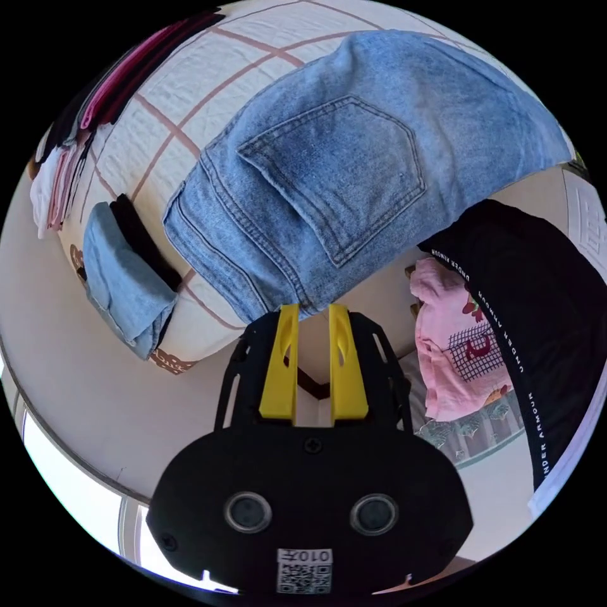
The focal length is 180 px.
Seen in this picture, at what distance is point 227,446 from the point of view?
0.146 feet

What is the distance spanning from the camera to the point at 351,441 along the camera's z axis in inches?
1.85

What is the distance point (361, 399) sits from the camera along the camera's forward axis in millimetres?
66

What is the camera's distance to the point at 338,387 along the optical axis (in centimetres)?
7.1

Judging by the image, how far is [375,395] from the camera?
0.219ft

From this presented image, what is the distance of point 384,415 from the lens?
0.193 feet

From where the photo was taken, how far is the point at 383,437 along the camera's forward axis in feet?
0.153

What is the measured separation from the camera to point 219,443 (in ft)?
0.148

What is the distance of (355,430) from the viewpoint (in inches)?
1.96
